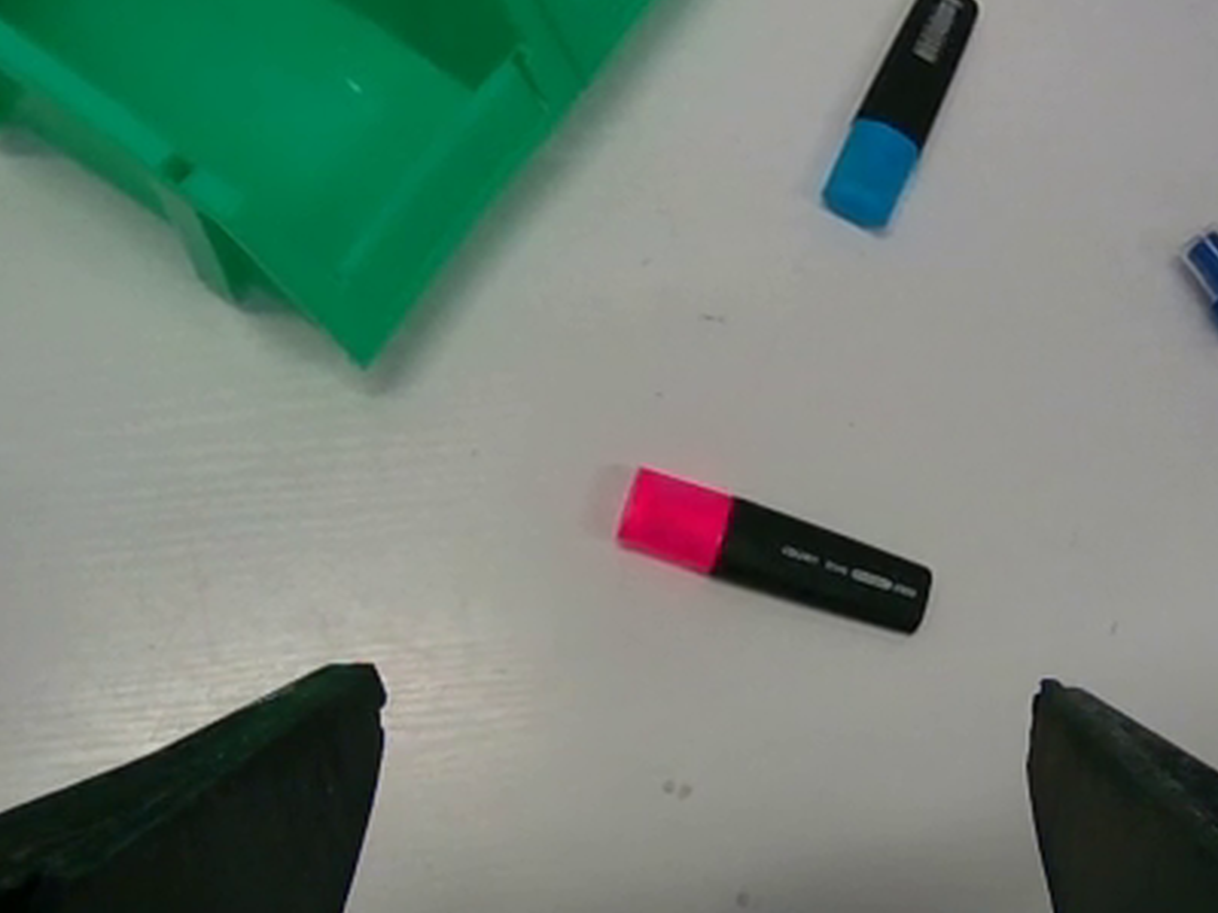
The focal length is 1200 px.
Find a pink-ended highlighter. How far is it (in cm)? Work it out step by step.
Pixel: (695, 528)
Endpoints: (629, 505), (926, 604)
Size in the image = sqrt((926 - 629)^2 + (604 - 505)^2) = 313 px
Real size ≈ 10.3 cm
Depth = focal length * real size / size in the image = 1200 * 10.3 / 313 = 39.5 cm
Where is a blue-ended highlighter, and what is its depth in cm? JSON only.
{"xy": [918, 71], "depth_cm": 43.5}
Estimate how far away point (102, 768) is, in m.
0.348
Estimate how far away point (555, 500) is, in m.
0.390
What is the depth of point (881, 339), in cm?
42.6
